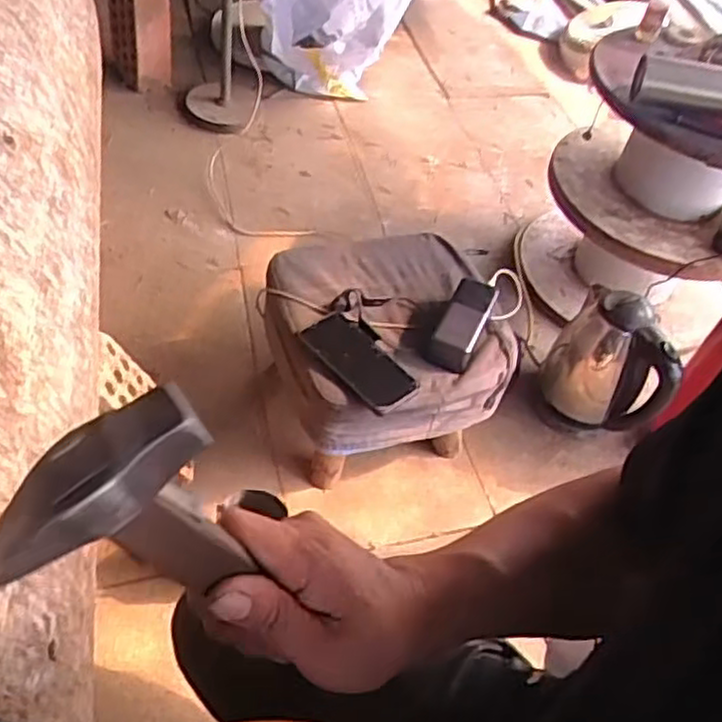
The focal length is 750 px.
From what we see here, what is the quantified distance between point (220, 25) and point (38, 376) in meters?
1.423

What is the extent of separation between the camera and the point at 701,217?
3.995ft

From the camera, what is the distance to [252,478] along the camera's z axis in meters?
1.038

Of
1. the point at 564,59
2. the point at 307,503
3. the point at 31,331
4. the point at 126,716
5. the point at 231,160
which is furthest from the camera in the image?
the point at 564,59

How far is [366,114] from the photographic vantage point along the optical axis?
167.0cm

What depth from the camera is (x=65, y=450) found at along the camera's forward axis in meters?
0.247

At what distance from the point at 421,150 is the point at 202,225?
0.534 m

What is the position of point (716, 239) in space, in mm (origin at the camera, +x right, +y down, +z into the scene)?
(561, -192, 1189)

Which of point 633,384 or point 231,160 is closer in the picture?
point 633,384

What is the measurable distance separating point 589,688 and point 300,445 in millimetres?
582

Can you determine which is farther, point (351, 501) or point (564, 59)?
point (564, 59)

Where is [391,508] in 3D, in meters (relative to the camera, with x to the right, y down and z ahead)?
(0.043, 0.207, 1.055)

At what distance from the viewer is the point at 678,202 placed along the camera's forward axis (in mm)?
1234

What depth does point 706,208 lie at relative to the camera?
1.225 m

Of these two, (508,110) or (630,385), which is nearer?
(630,385)

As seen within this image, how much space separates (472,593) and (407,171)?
1266mm

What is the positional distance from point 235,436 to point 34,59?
1.841 feet

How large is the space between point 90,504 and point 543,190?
1.464m

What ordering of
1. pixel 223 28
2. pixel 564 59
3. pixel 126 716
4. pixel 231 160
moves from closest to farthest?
1. pixel 126 716
2. pixel 231 160
3. pixel 223 28
4. pixel 564 59

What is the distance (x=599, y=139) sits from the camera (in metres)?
1.342

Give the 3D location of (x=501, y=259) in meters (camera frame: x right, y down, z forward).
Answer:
(0.269, -0.194, 1.442)

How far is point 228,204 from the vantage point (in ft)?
4.567

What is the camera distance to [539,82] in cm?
191.2
